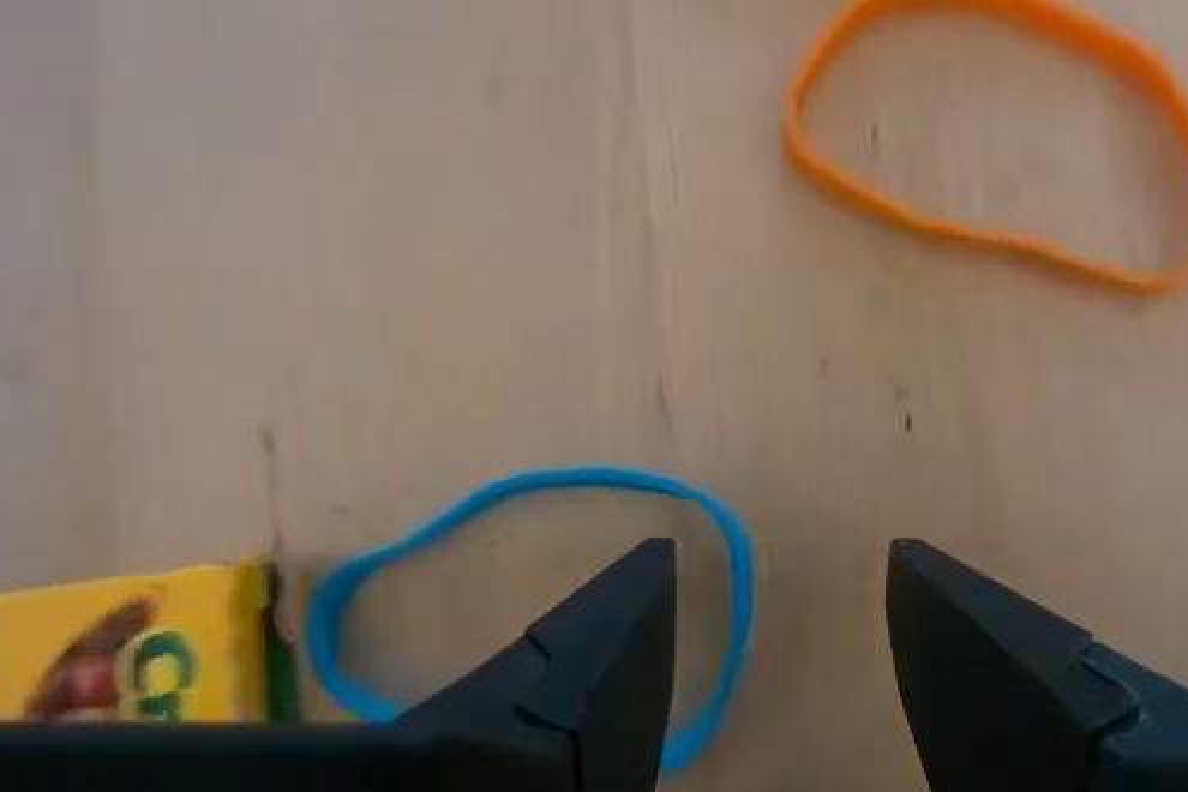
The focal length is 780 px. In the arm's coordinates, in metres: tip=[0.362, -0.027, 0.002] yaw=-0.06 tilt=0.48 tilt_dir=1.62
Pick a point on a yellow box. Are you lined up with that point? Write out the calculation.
Yellow box: pixel (90, 649)
Going straight down, the gripper lands at: (777, 572)
Error right in the picture ≈ -0.102 m
Error up in the picture ≈ -0.011 m
Picture right, in the arm's axes = (cos(yaw), sin(yaw)) = (cos(-0.06), sin(-0.06)) = (0.998, -0.060)
Picture up, in the arm's axes = (-sin(yaw), cos(yaw)) = (0.060, 0.998)
Move = error right · picture right + error up · picture up = -0.102 · (0.998, -0.060) + (-0.011) · (0.060, 0.998) = (-0.102, -0.005) m
Target = tip + move = (0.362, -0.027) + (-0.102, -0.005) = (0.260, -0.032) m
Distance to move = √((-0.102)² + (-0.005)²) = 0.102 m
Lined up (within 0.02 m)? 0.102 ≥ 0.02, so no
